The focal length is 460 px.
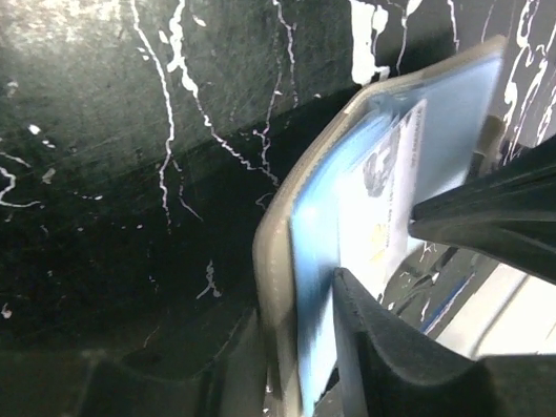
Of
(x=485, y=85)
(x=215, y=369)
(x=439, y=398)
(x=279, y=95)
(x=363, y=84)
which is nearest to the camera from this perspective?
(x=439, y=398)

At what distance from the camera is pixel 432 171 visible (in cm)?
18.4

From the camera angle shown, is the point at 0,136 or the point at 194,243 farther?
the point at 194,243

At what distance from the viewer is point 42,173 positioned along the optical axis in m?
0.084

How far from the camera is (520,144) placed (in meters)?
0.332

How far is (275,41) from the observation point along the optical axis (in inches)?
4.31

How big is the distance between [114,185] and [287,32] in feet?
0.178

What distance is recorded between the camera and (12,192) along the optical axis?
0.081 metres

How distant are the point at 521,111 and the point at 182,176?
26.6 cm

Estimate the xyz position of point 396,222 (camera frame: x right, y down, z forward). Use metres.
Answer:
(0.048, 0.005, 0.179)

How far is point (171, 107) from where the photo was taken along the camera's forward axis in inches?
3.81

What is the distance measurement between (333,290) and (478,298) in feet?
1.462

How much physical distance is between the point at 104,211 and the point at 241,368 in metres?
0.043

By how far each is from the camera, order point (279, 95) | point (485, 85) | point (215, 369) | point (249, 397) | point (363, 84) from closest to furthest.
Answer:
point (215, 369) → point (249, 397) → point (279, 95) → point (363, 84) → point (485, 85)

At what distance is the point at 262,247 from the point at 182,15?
0.173 feet

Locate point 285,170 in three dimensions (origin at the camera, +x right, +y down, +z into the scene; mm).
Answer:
(2, -11, 135)

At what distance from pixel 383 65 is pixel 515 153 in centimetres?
23.3

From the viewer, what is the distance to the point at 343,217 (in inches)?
5.41

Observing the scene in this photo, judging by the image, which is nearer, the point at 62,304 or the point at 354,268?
the point at 62,304

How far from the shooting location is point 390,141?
0.145 m

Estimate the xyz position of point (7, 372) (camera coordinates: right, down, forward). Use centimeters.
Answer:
(-2.0, 1.2, 3.4)

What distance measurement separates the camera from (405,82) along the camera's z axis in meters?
0.152
